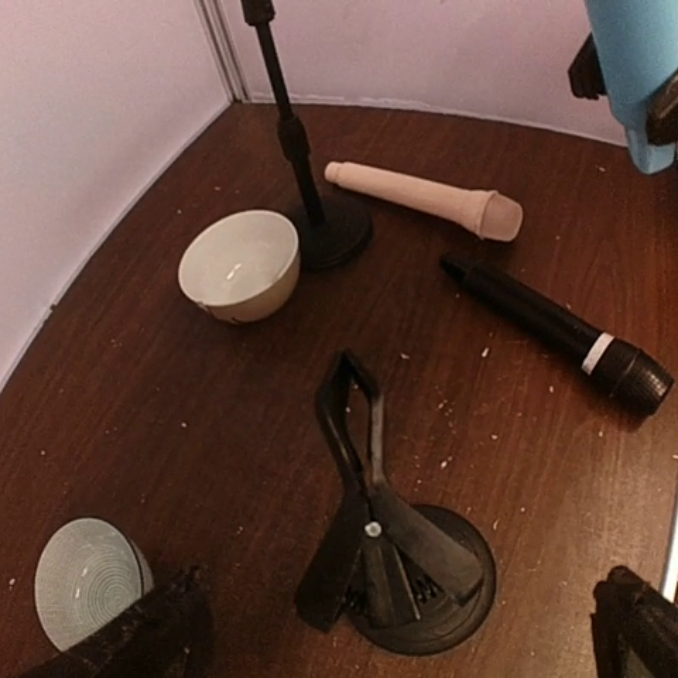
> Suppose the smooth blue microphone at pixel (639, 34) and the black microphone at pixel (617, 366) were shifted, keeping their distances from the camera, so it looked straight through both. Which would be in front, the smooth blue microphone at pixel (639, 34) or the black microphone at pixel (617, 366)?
the smooth blue microphone
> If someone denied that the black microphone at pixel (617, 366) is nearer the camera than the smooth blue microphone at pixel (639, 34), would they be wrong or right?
right
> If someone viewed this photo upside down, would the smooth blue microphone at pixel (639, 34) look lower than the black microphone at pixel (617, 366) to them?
yes
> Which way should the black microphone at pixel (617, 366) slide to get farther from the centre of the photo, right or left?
right
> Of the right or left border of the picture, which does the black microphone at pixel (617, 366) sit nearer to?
right
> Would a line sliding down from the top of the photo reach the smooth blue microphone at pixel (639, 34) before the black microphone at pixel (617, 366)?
yes
